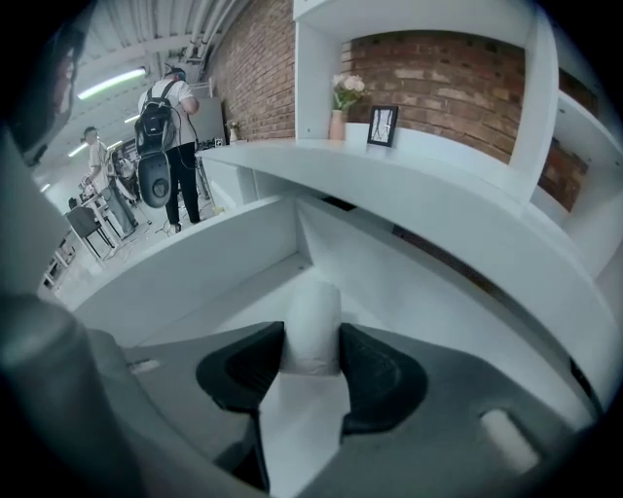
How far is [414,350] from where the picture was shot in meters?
0.051

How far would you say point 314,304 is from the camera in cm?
10.0

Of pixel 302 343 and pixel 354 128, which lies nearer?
pixel 302 343

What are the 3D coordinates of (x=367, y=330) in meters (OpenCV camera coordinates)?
(0.033, 0.049, 0.081)

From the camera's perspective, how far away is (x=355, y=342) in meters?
0.074

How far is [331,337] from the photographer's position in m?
0.091

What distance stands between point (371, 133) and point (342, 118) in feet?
0.539

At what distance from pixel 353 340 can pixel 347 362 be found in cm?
2.0

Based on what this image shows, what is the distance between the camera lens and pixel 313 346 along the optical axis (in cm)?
8.4

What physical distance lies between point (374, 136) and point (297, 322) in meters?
0.667

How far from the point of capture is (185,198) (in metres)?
1.097

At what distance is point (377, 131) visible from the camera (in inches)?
17.81

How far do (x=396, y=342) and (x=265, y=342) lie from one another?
7.0 cm

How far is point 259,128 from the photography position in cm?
114.1

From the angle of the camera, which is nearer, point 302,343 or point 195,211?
point 302,343

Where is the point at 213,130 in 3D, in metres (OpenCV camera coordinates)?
(-1.454, -1.734, 1.558)

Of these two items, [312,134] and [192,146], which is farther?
[192,146]

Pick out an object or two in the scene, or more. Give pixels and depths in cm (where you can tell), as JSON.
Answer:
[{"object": "small white roll", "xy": [311, 315], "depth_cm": 9.6}, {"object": "desk", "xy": [437, 194]}, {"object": "open drawer", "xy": [185, 266]}]
